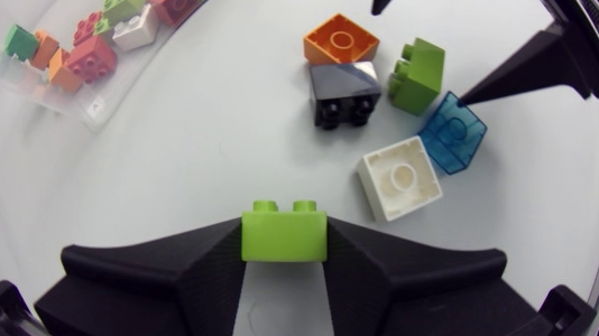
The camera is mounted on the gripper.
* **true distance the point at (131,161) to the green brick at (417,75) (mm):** 175
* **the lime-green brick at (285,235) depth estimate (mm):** 90
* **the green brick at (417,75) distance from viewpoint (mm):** 112
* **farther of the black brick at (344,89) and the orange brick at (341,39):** orange brick
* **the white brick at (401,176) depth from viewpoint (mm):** 113
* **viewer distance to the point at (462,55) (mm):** 149
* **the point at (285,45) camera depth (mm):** 153
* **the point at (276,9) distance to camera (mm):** 161
